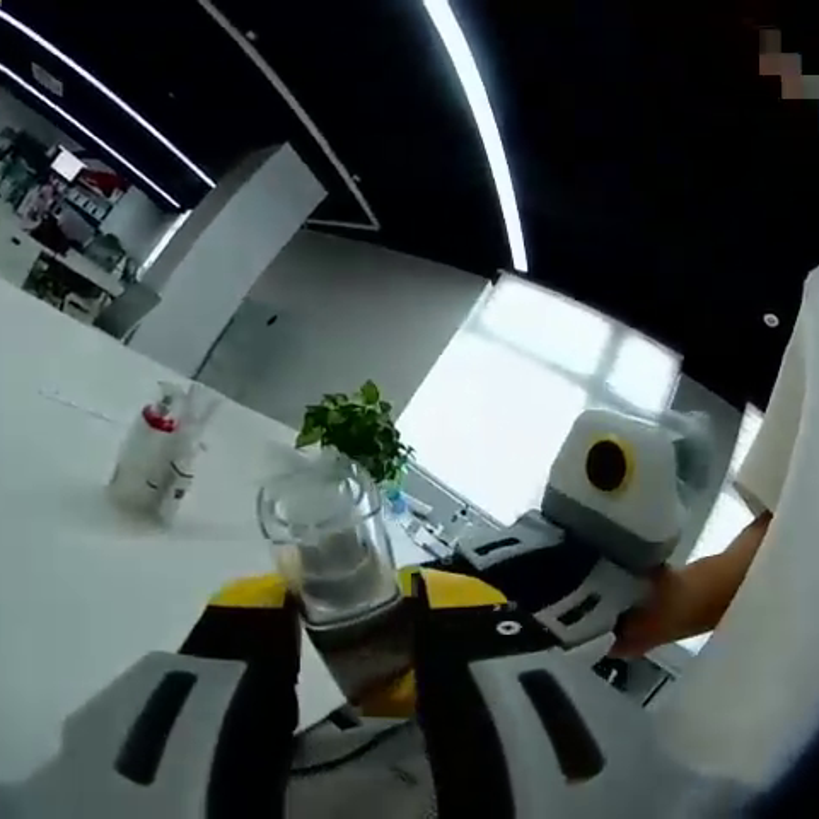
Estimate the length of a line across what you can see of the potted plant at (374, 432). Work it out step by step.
True size ≈ 37.5 cm
Endpoints: (312, 404), (412, 449)
Size in the image = √((412 - 312)² + (449 - 404)²) = 110 px
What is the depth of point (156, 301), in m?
1.782
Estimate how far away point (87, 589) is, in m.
0.220
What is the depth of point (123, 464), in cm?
36.5
